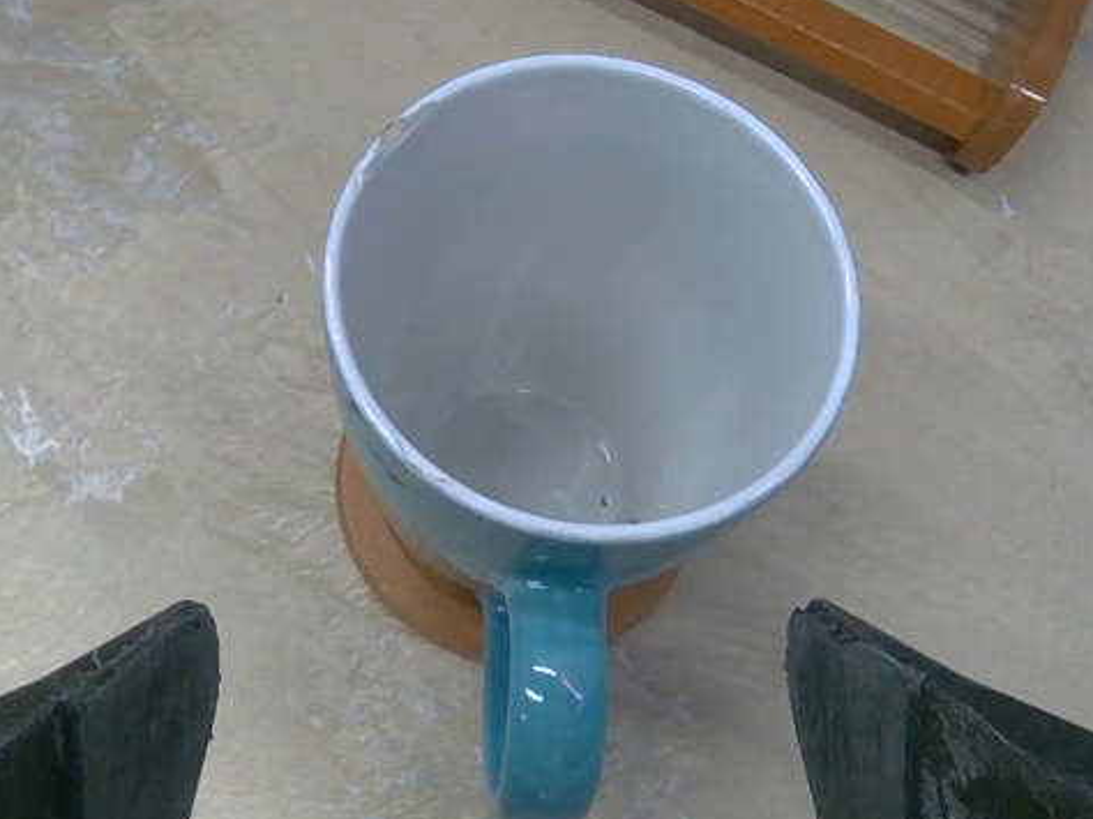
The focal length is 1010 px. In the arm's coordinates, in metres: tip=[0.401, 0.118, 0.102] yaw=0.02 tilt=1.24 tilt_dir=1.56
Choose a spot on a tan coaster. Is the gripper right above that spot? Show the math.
Tan coaster: at (434, 605)
Spot straight below the gripper: (498, 629)
Error right in the picture ≈ -0.008 m
Error up in the picture ≈ 0.024 m
Picture right, in the arm's axes = (cos(yaw), sin(yaw)) = (cos(0.02), sin(0.02)) = (1.000, 0.020)
Picture up, in the arm's axes = (-sin(yaw), cos(yaw)) = (-0.020, 1.000)
Move = error right × picture right + error up × picture up = -0.008 × (1.000, 0.020) + 0.024 × (-0.020, 1.000) = (-0.008, 0.024) m
New position = tip + move = (0.401, 0.118) + (-0.008, 0.024) = (0.393, 0.142) m
Distance to move = √((-0.008)² + 0.024²) = 0.025 m
Lined up (within 0.02 m)? 0.025 ≥ 0.02, so no
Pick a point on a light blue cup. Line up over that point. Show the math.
Light blue cup: at (591, 296)
Spot straight below the gripper: (498, 629)
Error right in the picture ≈ 0.022 m
Error up in the picture ≈ 0.076 m
Picture right, in the arm's axes = (cos(yaw), sin(yaw)) = (cos(0.02), sin(0.02)) = (1.000, 0.020)
Picture up, in the arm's axes = (-sin(yaw), cos(yaw)) = (-0.020, 1.000)
Move = error right × picture right + error up × picture up = 0.022 × (1.000, 0.020) + 0.076 × (-0.020, 1.000) = (0.020, 0.076) m
New position = tip + move = (0.401, 0.118) + (0.020, 0.076) = (0.421, 0.194) m
Distance to move = √(0.020² + 0.076²) = 0.079 m
Lined up before moving (within 0.02 m)? 0.079 ≥ 0.02, so no
